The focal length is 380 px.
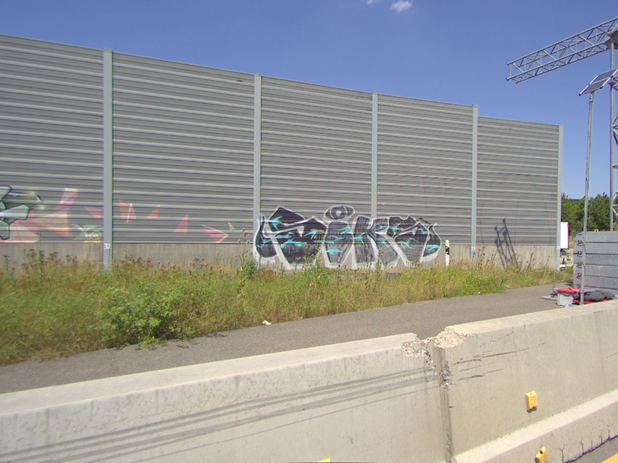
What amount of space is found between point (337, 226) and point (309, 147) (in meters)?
2.60

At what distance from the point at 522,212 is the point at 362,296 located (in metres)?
9.65

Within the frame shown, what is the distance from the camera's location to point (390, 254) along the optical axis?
13.2m

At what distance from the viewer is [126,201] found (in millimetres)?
10749

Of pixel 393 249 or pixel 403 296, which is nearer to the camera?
pixel 403 296

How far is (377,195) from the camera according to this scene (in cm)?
1305

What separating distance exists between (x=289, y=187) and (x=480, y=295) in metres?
6.38

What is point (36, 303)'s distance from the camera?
16.9 feet

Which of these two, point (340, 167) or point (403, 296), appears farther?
point (340, 167)

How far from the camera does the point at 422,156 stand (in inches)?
526

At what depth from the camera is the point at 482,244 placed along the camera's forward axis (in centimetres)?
1279

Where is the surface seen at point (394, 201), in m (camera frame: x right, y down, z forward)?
(3.00, -1.02, 13.15)

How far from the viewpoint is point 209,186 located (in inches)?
448

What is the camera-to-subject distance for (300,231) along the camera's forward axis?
12249mm

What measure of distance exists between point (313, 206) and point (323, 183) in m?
0.80

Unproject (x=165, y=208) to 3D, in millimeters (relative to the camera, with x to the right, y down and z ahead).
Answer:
(-4021, -631, 11036)

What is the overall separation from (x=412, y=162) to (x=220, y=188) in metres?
6.63

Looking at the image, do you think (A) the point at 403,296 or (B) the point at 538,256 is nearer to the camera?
(A) the point at 403,296

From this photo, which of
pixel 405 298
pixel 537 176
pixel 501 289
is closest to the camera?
pixel 405 298

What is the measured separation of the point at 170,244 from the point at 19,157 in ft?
13.4

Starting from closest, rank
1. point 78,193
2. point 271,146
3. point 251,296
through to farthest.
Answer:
point 251,296
point 78,193
point 271,146

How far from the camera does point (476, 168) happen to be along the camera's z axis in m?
13.9

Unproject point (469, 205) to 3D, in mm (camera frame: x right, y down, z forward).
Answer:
(5993, -923, 13805)
